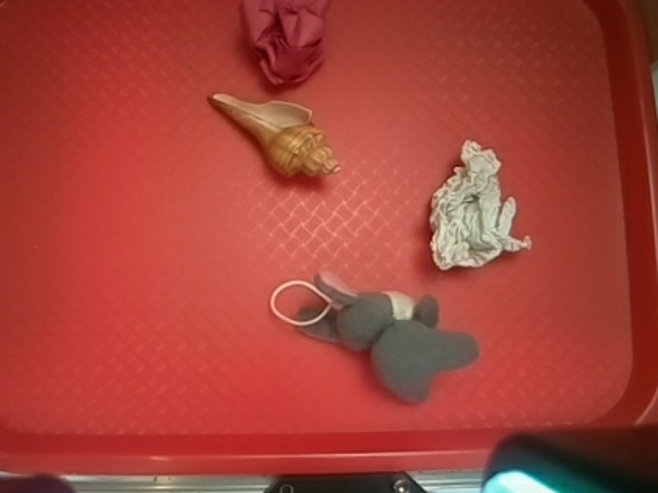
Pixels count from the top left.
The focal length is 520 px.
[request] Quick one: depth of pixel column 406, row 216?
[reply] about 11.5 inches
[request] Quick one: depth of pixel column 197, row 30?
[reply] about 12.0 inches
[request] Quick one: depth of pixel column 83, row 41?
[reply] about 11.7 inches
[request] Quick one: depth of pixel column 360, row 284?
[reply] about 11.2 inches
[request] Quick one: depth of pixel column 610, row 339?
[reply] about 11.5 inches
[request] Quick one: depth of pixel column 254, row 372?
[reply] about 10.6 inches
